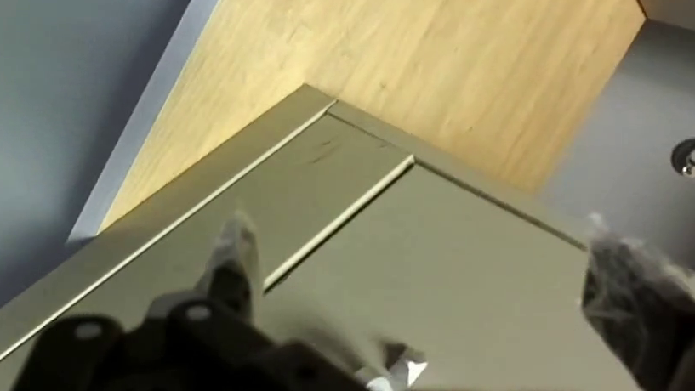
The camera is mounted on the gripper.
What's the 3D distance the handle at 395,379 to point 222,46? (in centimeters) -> About 25.0 cm.
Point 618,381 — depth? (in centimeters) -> About 29.4 cm.
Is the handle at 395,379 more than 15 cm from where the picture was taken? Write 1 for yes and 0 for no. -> 1
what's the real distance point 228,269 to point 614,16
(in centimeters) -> About 83.0 cm.
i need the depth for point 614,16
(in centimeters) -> About 83.6 cm.
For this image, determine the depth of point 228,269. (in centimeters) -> About 13.2 cm.
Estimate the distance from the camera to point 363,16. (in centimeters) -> About 50.7 cm.
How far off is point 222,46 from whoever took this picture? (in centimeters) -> About 42.4 cm.
